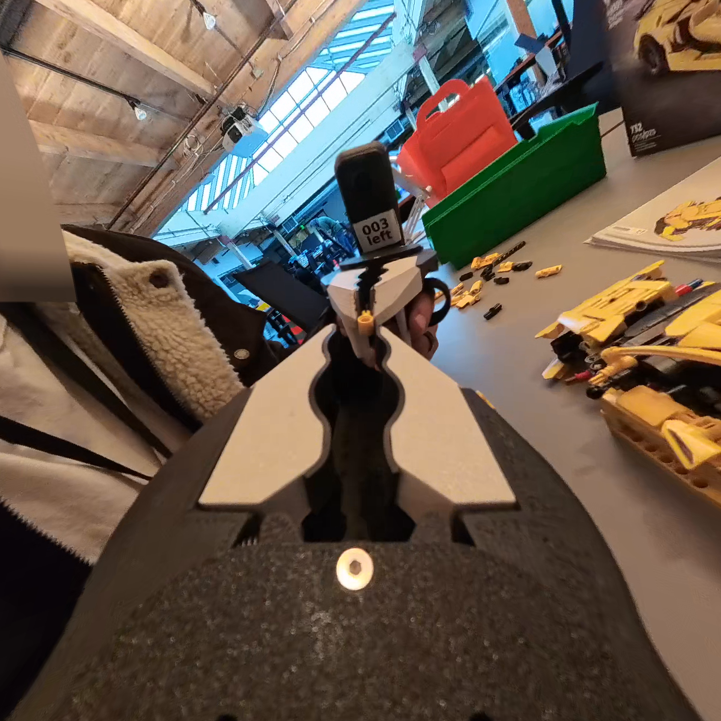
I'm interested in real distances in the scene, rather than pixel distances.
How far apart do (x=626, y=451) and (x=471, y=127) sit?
1.082 meters

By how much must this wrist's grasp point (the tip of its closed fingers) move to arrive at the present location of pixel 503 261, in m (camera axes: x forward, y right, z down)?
(0.330, 0.228, -0.142)

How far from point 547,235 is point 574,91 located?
77.6 centimetres

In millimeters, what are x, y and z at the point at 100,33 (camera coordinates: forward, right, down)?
(2414, -2072, -2608)

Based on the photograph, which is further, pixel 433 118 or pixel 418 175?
pixel 418 175

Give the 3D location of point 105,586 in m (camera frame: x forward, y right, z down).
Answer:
(0.051, -0.043, 0.038)

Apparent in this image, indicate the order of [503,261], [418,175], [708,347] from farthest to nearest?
1. [418,175]
2. [503,261]
3. [708,347]

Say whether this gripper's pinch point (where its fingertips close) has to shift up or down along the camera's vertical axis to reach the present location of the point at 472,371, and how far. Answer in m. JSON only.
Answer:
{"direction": "down", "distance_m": 0.026}

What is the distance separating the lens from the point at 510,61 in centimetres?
426.9

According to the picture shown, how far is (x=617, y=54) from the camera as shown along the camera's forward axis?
40.7 centimetres

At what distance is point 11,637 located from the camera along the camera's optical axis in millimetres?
130

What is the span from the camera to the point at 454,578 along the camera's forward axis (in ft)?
0.158

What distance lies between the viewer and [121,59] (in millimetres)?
2936

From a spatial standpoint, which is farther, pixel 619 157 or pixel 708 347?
pixel 619 157

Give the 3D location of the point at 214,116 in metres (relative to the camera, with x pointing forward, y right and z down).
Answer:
(4.068, -1.967, -3.280)

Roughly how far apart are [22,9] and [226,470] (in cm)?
395.5

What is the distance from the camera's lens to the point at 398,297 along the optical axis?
6.56 inches

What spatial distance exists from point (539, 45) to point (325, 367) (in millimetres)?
3975

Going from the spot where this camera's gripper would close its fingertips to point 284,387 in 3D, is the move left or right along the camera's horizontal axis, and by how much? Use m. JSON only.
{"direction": "left", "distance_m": 0.023}

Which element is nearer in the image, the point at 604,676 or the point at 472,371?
the point at 604,676

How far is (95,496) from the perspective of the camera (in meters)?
0.200

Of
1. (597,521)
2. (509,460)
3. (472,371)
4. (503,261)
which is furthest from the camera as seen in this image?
(503,261)

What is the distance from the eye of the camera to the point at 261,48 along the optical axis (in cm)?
387.7

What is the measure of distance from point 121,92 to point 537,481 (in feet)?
16.273

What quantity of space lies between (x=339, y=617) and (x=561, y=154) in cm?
63.8

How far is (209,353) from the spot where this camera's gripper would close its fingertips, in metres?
0.158

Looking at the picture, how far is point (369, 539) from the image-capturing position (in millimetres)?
204
